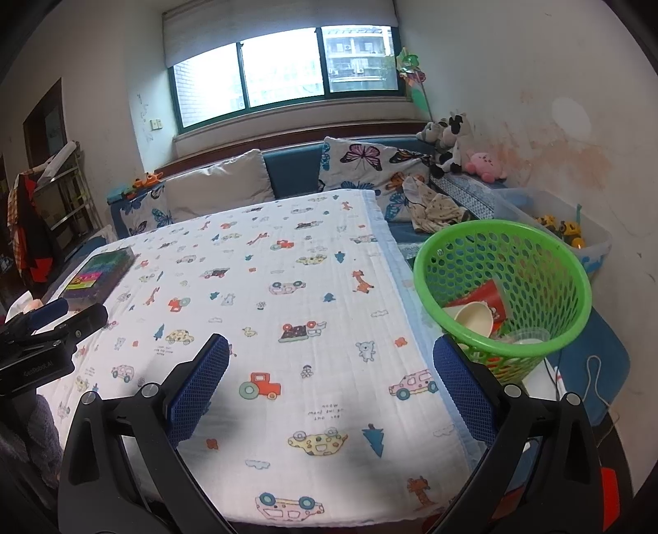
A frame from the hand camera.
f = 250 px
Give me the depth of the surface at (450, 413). The z-distance from the camera to the surface at (450, 413) is 18.1 centimeters.
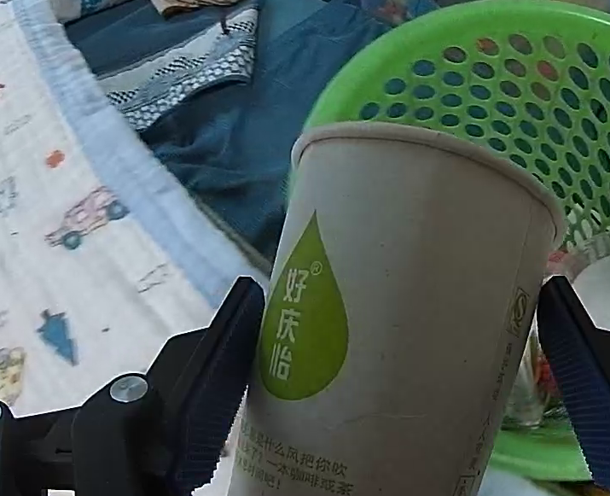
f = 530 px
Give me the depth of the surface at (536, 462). The z-distance from the camera to the surface at (536, 462) is 17.7 centimeters.
